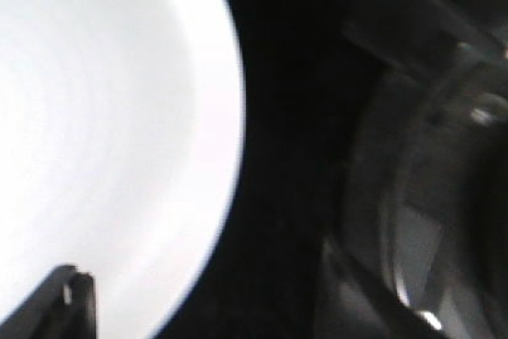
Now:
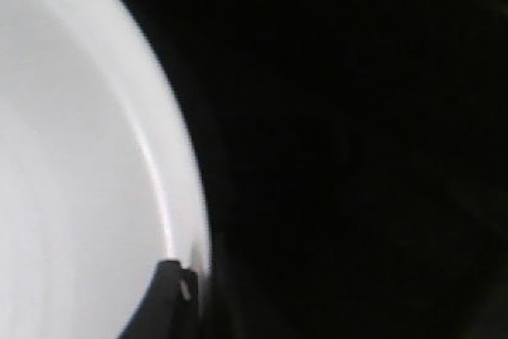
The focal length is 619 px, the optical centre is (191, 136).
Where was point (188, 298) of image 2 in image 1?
on the gripper
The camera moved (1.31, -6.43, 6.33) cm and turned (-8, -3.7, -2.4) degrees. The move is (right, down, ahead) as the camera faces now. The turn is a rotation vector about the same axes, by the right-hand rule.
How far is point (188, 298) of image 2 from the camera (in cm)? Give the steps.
In image 1: it moves with the camera, so can't triangulate
Depth by eye ~ 9.6 cm
